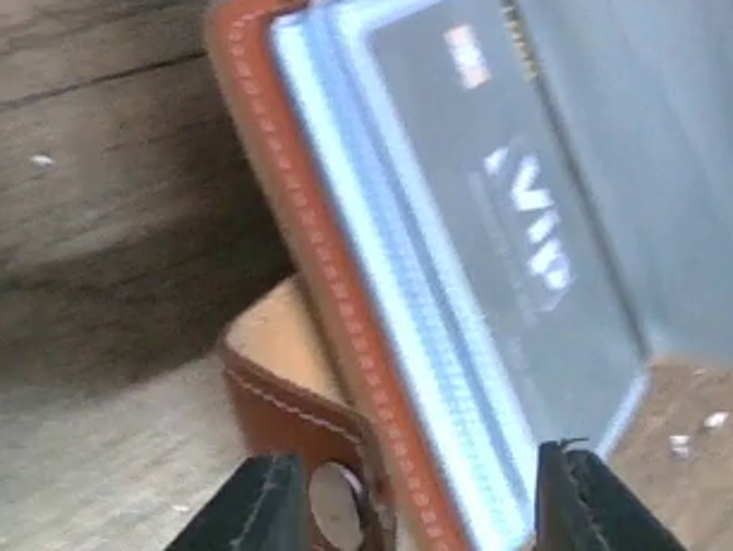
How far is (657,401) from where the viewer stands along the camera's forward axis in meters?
0.226

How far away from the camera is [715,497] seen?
23.9 centimetres

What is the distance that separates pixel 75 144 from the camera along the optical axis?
0.145m

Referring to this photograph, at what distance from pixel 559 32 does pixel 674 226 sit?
44 millimetres

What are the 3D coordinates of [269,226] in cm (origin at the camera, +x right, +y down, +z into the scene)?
(-1.7, -0.9, 16.5)

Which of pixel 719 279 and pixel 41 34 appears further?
pixel 719 279

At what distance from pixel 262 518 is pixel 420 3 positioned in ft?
0.268

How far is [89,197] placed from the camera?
0.147 m

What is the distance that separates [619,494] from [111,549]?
0.305ft

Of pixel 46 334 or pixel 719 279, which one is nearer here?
pixel 46 334

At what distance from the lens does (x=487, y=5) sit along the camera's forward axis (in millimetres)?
144

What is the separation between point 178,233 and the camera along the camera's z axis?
15.5 centimetres

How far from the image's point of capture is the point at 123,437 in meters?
0.150

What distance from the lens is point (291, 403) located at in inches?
4.84

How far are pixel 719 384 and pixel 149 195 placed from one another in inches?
6.30

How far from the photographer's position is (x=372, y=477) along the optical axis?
0.114 m

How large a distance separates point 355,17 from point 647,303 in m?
0.082

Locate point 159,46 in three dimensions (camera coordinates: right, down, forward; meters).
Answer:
(-0.034, -0.038, 0.153)

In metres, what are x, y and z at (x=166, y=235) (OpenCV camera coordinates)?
(-0.032, -0.007, 0.154)

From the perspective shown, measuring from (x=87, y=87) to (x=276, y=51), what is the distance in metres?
0.038
